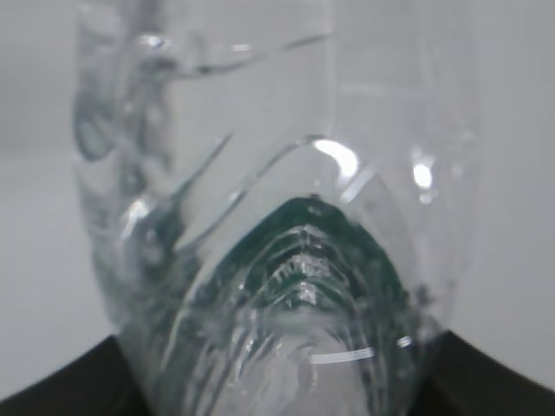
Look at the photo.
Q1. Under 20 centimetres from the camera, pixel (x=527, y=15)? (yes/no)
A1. No

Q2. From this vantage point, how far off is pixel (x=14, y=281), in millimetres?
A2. 344 millimetres

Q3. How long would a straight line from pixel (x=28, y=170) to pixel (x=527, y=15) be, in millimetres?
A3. 410 millimetres

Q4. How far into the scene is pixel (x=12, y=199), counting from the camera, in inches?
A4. 12.7 inches

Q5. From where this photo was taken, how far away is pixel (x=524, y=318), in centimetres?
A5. 31.7 centimetres

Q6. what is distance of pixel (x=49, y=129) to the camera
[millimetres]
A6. 333 millimetres

